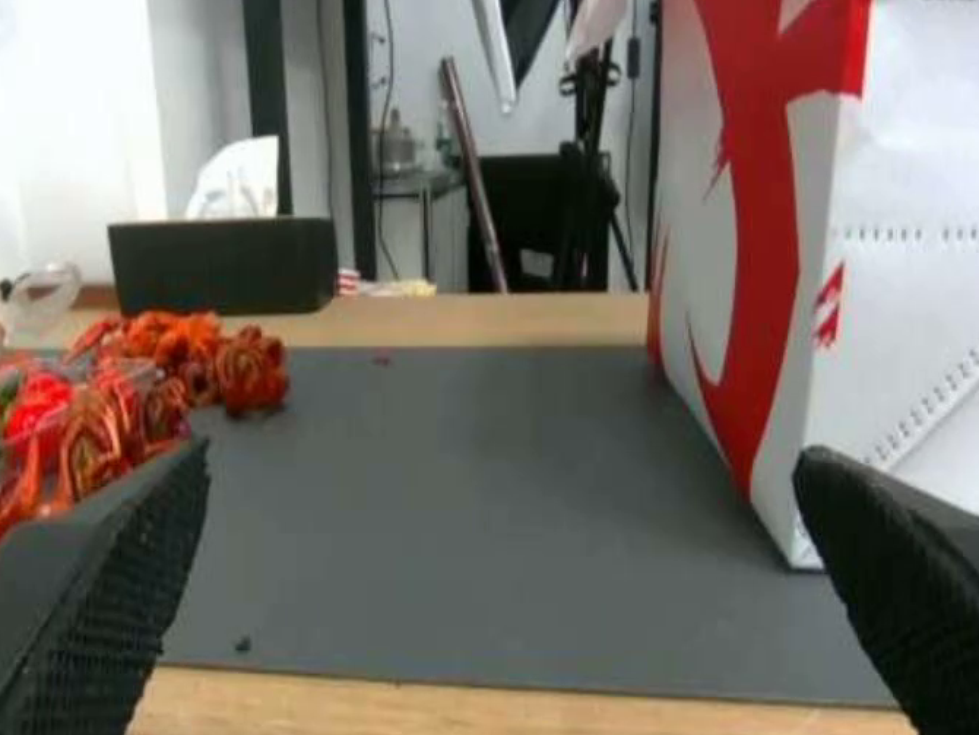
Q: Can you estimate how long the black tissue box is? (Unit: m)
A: around 0.241 metres
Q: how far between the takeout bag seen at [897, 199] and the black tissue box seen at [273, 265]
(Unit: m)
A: around 0.629 metres
